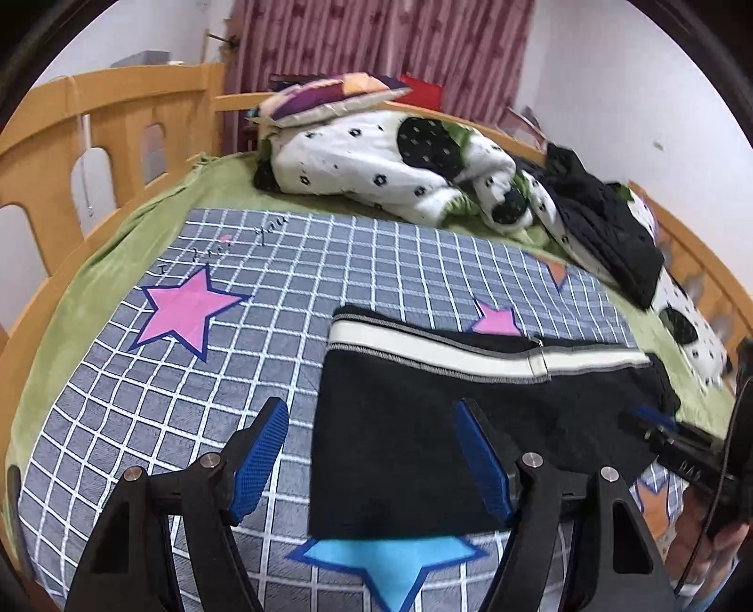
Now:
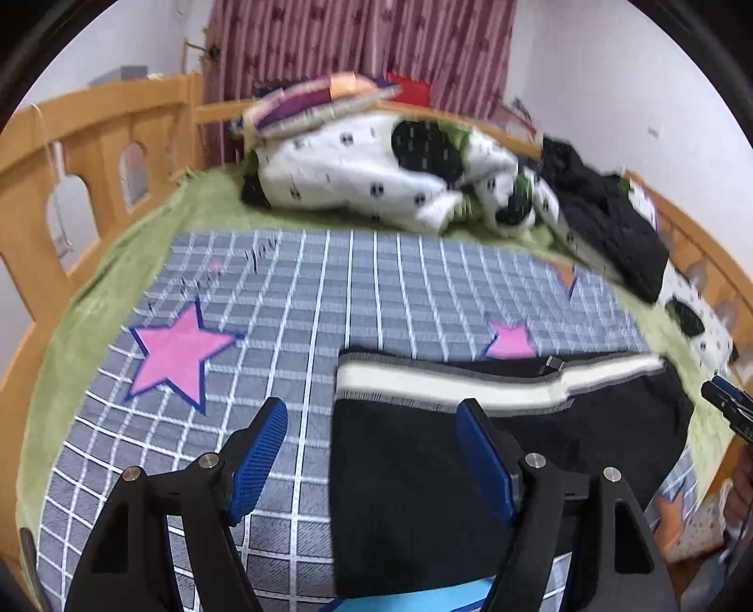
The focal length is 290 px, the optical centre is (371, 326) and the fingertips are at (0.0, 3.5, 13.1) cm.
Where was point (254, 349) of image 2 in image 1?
[256, 307]
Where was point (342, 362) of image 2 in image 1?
[335, 320]
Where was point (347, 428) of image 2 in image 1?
[335, 375]
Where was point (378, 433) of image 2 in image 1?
[363, 382]
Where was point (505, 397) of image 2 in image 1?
[487, 366]
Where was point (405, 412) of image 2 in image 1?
[390, 365]
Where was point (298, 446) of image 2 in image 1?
[288, 392]
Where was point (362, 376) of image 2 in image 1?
[353, 332]
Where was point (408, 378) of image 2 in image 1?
[396, 338]
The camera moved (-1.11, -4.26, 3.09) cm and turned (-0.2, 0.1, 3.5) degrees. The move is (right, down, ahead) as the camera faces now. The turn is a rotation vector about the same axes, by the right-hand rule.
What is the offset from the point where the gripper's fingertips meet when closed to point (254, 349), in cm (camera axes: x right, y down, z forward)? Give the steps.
Match in image 1: (256, 307)
Lens distortion: small
With the camera's turn undone = (256, 307) rotated by (0.2, -0.1, -3.5) degrees = (254, 313)
Parallax in y = 313 - 349 = -36 px
Pixels from centre = 313 - 326 = -13 px
Depth = (focal length · move down - pixels from centre · move ahead) / parallax = (290 · (-4.26) - (-13) · 3.09) / (-36) = (-1235.4 - (-40.17)) / (-36) = -1195.23 / (-36) = 33.2 cm
Right of the camera ≈ -14.3 cm
Down from the camera ≈ 2.8 cm
Offset = (right, down, depth) - fingertips = (-14.3, 2.8, 33.2) - (0.0, 3.5, 13.1) = (-14.3, -0.7, 20.1) cm
Between the fingers? no
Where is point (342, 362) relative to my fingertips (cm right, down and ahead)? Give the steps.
Match in image 1: (335, 320)
Lens distortion: small
With the camera's turn undone = (335, 320) rotated by (0.2, -0.1, -3.5) degrees = (334, 321)
Parallax in y = 321 - 362 = -41 px
Pixels from centre = 321 - 326 = -5 px
Depth = (focal length · move down - pixels from centre · move ahead) / parallax = (290 · (-4.26) - (-5) · 3.09) / (-41) = (-1235.4 - (-15.45)) / (-41) = -1219.95 / (-41) = 29.8 cm
Right of the camera = (x - centre x) · depth / focal length = (342 - 371) · 29.8 / 290 = -3.0 cm
Down from the camera = (y - centre y) · depth / focal length = (362 - 326) · 29.8 / 290 = 3.7 cm
Offset = (right, down, depth) - fingertips = (-3.0, 3.7, 29.8) - (0.0, 3.5, 13.1) = (-3.0, 0.2, 16.7) cm
Between the fingers? no
